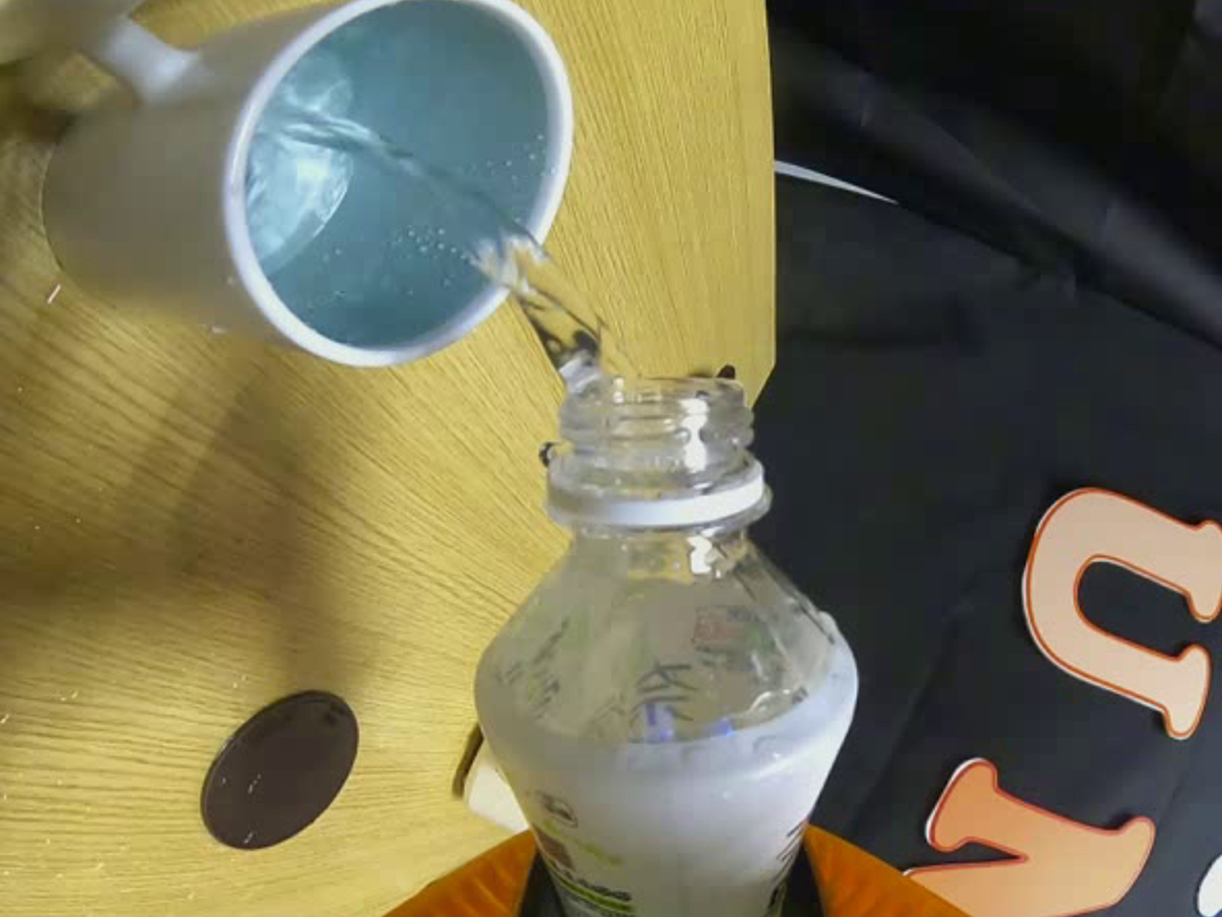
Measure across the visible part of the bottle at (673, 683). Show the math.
Physical size ≈ 5.4 cm
Opposite edges: (481, 660), (856, 705)
Size in the image = √((856 - 481)² + (705 - 660)²) = 378 px
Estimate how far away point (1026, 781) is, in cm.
63.3
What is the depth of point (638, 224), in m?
0.35
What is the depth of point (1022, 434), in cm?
81.6
